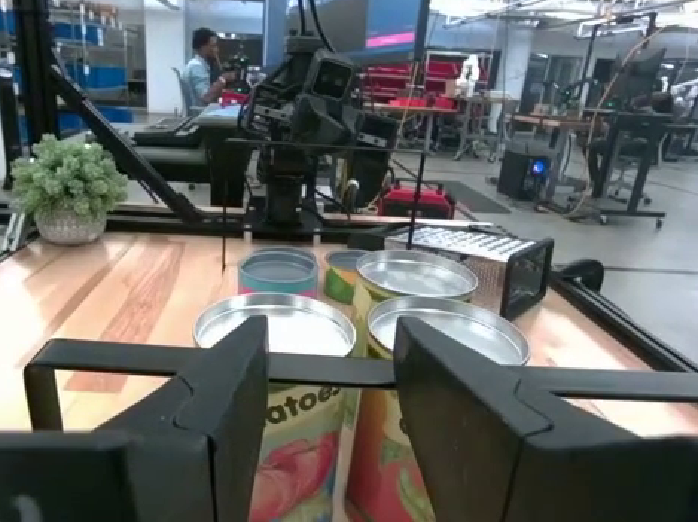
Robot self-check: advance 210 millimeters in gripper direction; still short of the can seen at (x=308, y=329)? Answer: No
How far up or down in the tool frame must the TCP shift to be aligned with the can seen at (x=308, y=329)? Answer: Down by 46 millimeters
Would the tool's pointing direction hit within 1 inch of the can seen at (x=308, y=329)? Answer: No
